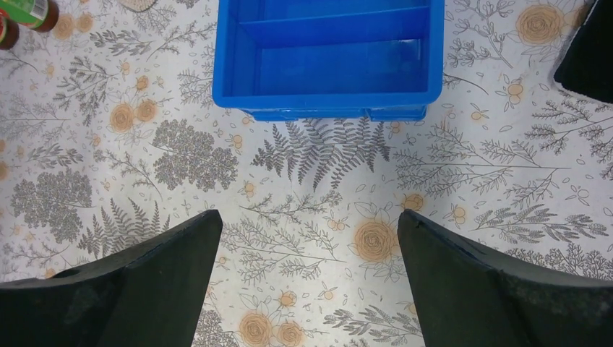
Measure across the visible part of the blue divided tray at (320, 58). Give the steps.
True span ≈ 19.6 cm
Edges: (215, 60), (442, 60)
Apparent span = 442 - 215 = 227 px
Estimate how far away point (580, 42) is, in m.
0.272
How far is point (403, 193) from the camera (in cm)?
32.2
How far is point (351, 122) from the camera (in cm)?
33.9
